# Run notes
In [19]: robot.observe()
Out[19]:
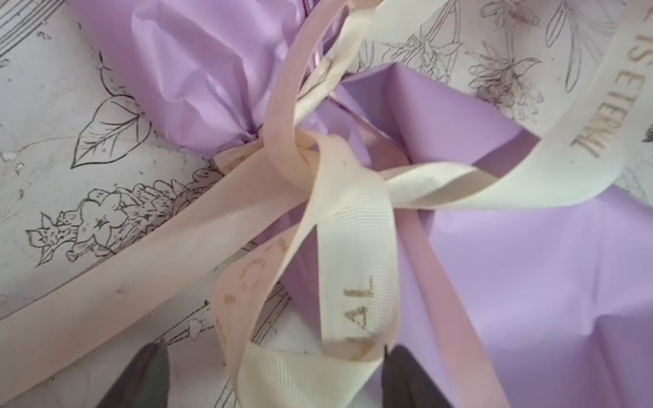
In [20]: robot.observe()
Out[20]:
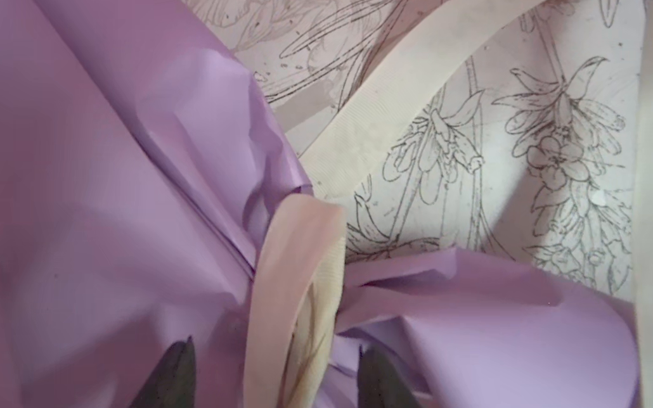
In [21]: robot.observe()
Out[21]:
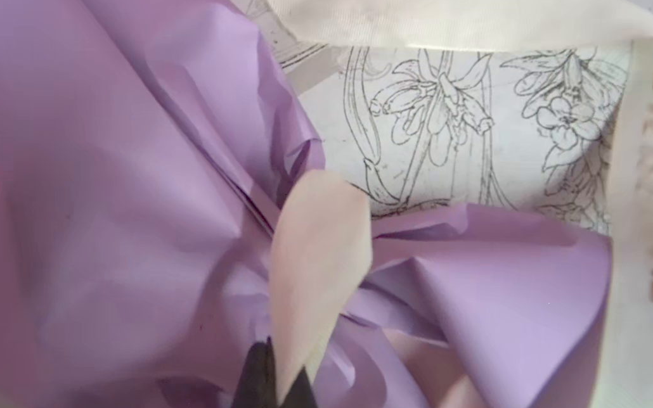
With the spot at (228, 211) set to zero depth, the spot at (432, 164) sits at 0.055 metres.
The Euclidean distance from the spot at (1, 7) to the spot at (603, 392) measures 0.161 metres.
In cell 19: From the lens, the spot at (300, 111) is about 0.162 metres away.
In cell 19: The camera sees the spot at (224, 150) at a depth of 0.163 metres.
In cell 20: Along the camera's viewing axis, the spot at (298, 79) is 0.176 metres out.
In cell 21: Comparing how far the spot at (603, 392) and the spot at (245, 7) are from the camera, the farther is the spot at (245, 7).
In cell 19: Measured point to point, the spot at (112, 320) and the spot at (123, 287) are 0.011 metres apart.
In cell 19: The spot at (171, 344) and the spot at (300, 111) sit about 0.095 metres from each other.
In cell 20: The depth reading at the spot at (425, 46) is 0.160 metres.
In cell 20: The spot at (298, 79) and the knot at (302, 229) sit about 0.081 metres from each other.
